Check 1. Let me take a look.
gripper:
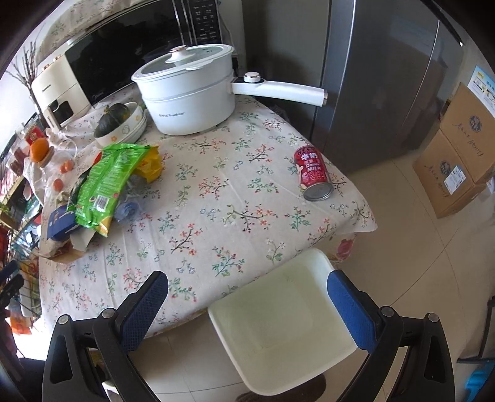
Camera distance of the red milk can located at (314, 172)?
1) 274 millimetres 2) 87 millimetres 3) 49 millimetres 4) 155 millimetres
1

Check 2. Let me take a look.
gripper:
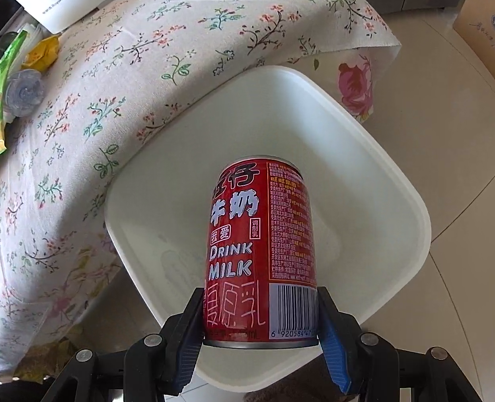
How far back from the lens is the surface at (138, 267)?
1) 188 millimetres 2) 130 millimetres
1

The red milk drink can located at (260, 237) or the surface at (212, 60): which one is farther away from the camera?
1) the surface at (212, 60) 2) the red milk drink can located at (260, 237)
1

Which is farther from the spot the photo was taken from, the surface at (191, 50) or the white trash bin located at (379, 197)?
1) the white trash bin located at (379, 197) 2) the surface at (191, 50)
1

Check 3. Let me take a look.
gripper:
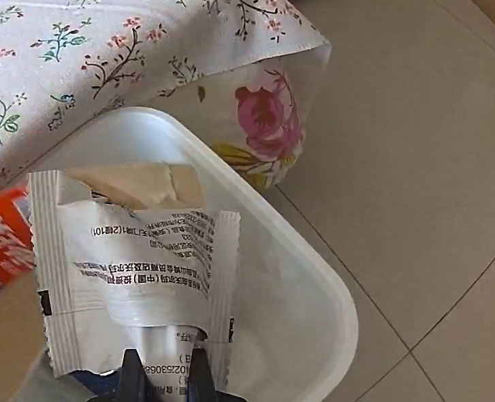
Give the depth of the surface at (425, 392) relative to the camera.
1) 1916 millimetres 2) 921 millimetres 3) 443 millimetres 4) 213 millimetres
3

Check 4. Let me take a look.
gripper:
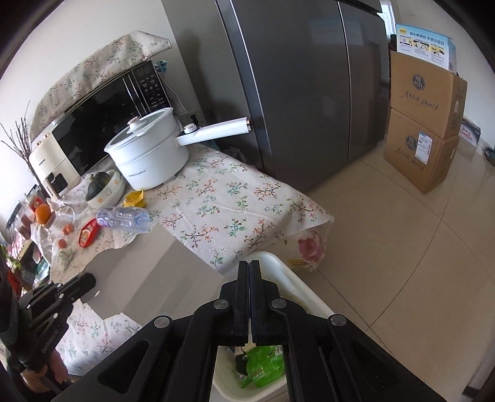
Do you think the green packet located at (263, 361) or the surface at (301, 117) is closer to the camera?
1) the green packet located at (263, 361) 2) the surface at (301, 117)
1

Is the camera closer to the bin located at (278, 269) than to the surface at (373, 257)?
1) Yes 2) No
1

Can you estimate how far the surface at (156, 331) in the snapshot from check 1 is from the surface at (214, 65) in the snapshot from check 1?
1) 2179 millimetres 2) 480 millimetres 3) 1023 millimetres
2

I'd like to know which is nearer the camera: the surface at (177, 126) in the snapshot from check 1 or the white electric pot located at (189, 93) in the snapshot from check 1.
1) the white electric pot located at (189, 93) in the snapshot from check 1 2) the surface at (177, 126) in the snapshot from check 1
1

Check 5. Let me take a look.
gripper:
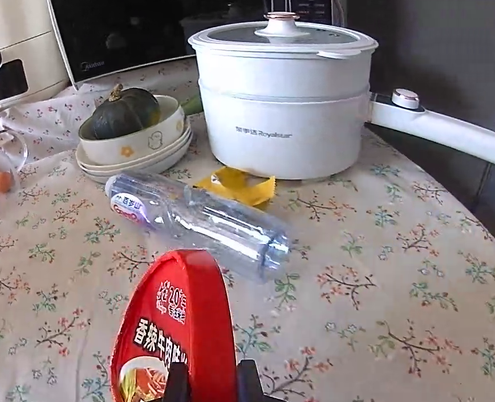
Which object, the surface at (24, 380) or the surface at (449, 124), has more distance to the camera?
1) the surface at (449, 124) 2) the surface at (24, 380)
1

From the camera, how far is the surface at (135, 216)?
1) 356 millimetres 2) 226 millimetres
1

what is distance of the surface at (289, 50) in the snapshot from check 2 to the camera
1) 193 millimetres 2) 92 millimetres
1

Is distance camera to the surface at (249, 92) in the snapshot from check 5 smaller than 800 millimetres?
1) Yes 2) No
1

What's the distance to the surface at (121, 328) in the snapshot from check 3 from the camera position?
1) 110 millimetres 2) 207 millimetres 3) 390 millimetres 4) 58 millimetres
1

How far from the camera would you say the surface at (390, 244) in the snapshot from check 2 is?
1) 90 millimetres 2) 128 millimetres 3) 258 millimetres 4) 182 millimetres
4

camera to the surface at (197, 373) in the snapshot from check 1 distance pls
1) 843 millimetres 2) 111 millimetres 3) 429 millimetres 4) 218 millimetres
3

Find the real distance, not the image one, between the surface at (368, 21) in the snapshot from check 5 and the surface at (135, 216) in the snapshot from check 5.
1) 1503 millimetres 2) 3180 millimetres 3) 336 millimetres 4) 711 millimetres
4

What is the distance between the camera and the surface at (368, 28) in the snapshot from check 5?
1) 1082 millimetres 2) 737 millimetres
2

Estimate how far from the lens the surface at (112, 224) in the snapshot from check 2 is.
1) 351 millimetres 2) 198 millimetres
2

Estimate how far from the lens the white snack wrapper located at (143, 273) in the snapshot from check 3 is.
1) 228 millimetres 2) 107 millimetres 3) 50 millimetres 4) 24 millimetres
2

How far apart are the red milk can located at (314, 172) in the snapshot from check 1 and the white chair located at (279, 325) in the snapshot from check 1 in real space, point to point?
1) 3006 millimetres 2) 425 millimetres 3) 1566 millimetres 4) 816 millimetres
2

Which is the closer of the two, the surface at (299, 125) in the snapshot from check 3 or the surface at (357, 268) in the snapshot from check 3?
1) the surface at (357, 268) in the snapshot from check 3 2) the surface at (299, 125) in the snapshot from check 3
2

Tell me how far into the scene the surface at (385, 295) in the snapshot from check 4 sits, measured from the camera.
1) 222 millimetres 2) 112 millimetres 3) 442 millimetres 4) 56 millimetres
3

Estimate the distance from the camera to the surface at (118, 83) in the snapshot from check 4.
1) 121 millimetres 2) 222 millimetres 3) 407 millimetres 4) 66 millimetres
3

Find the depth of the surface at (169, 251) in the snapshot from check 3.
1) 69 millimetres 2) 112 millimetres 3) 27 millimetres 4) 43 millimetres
2

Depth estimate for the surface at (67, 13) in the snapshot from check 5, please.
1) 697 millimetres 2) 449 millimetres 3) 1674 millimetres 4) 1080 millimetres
2

